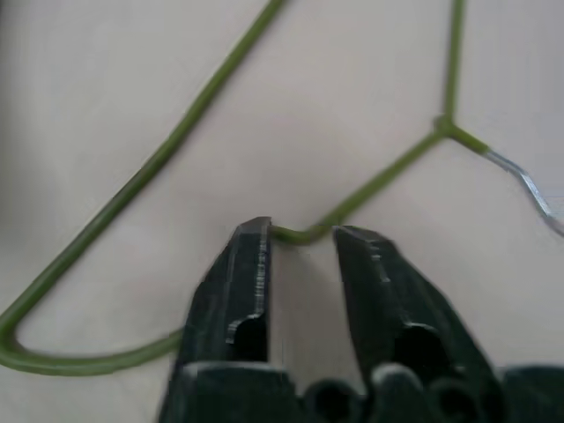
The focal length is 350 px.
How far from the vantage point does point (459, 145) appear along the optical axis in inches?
5.56

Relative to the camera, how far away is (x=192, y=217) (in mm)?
114

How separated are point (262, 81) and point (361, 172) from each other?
0.051m

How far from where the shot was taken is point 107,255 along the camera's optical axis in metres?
0.107

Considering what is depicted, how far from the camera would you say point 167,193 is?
11.5cm

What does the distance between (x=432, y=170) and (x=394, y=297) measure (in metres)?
0.086

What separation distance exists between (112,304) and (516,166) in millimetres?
161

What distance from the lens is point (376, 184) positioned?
0.426 feet

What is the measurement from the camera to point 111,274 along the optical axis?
10.6 cm

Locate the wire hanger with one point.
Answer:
(303, 233)

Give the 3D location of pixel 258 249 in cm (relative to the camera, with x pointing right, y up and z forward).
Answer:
(-0.4, -0.8, 7.5)

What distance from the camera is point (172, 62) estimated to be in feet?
0.413

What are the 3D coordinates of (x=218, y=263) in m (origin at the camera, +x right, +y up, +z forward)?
(-0.013, -0.011, 0.073)

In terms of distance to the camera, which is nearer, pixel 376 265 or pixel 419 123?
pixel 376 265

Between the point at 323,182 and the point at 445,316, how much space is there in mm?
69

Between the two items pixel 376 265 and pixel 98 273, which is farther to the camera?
pixel 98 273

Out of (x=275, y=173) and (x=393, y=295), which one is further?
(x=275, y=173)

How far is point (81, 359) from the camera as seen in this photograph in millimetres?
101
